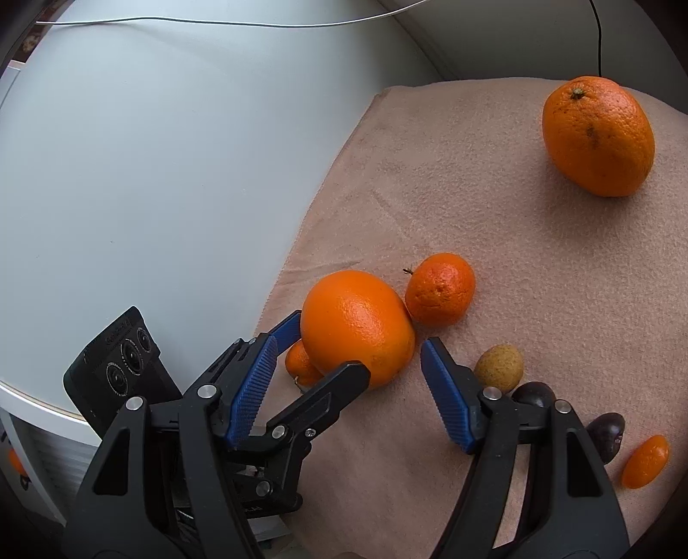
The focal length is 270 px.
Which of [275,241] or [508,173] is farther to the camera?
[275,241]

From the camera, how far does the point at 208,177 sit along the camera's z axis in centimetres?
19.6

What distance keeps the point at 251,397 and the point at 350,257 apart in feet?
0.507

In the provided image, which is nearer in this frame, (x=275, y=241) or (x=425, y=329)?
(x=425, y=329)

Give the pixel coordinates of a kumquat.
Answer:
(645,461)

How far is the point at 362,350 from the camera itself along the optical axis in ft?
0.421

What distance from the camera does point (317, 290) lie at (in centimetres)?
14.9

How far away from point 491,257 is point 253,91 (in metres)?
0.237

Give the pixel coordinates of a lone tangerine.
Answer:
(598,136)

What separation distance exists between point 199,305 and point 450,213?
22.6cm

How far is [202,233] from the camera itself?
0.679 feet

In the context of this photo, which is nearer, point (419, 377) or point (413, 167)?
point (419, 377)

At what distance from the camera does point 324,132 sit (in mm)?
251

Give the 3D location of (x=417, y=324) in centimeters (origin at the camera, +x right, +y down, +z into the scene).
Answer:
(4.4, 3.2, 15.6)

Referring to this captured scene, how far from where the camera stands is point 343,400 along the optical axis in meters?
0.111

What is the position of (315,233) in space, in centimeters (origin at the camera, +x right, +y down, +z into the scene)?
(-2.9, -3.8, 25.4)

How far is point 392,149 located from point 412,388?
0.196 meters

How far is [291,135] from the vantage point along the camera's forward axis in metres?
0.230

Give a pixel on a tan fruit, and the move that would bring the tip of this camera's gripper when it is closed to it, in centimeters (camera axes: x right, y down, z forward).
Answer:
(499, 368), offset (6.9, 0.7, -2.9)

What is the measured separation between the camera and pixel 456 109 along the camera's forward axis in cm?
18.2
